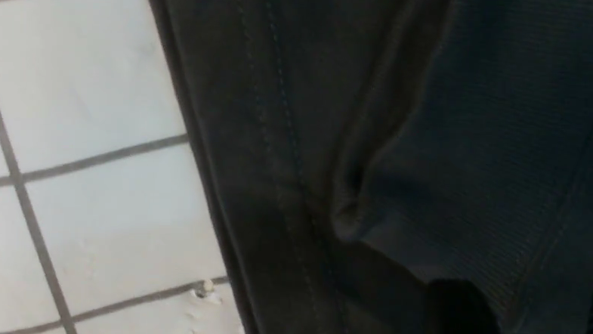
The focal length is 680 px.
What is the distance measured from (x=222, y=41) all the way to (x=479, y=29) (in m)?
0.058

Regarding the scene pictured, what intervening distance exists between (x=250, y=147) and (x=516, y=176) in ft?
0.214

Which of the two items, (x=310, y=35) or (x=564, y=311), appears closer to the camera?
(x=310, y=35)

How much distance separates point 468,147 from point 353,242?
0.037 metres

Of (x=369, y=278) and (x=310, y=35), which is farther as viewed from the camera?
(x=369, y=278)

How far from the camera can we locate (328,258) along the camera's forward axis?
176 mm

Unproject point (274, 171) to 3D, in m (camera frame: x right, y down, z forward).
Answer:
(-0.005, 0.001, 0.165)

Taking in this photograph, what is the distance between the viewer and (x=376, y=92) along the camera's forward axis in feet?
0.524

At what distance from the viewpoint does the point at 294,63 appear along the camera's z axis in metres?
0.155

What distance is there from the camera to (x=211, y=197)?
0.167 metres

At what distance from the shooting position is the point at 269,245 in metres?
0.173

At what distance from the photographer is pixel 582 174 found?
0.553 feet

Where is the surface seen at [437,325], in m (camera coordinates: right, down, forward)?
(0.022, 0.025, 0.109)

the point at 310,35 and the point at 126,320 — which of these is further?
the point at 126,320

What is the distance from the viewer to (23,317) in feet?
0.568

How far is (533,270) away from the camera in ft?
0.583

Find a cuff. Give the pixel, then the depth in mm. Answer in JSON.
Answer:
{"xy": [515, 125], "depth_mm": 162}

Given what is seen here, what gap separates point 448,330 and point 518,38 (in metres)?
0.082
